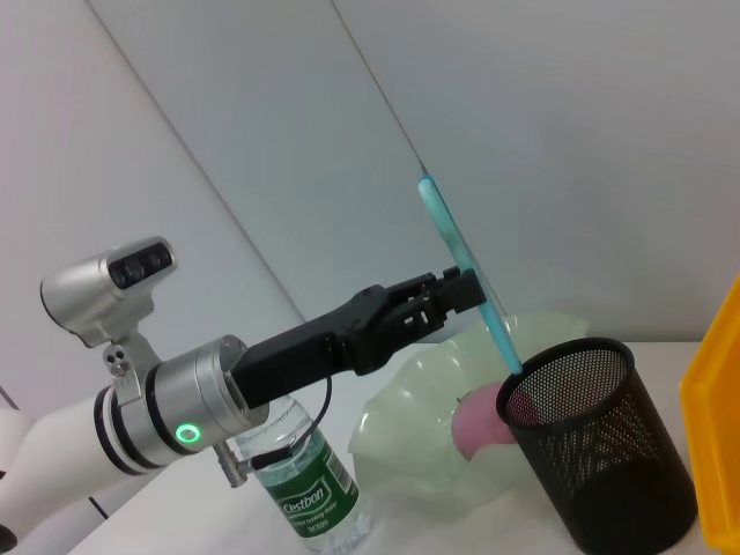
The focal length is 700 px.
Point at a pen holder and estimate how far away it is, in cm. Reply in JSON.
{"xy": [596, 452], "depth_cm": 37.4}
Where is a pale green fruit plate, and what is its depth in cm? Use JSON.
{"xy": [406, 404], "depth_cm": 62.7}
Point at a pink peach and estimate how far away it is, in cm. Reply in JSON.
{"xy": [475, 423], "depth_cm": 51.9}
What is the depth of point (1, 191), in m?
0.851
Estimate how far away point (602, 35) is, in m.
0.472
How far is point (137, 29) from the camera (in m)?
0.881
